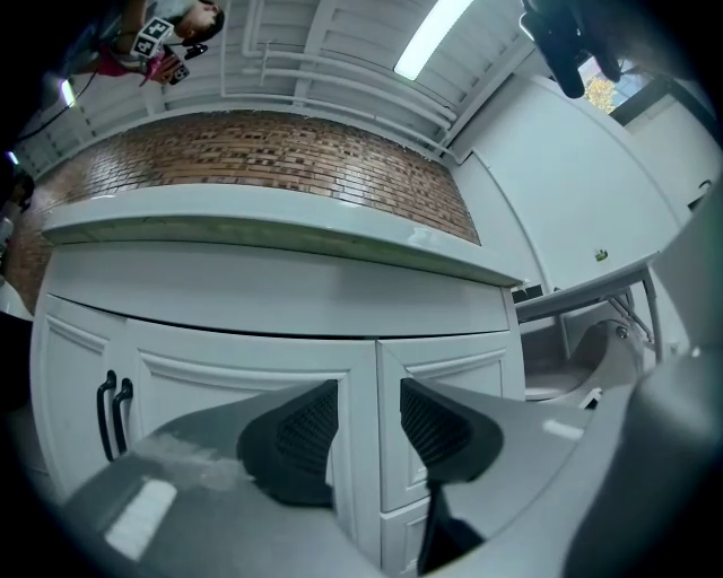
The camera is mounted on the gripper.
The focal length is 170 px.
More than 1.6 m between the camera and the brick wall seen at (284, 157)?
no
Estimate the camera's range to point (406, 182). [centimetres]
114.3 cm
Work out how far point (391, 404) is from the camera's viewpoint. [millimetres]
162 mm
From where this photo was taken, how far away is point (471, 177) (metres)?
1.327 m
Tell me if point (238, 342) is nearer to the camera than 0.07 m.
no
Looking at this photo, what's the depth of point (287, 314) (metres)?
0.158 m
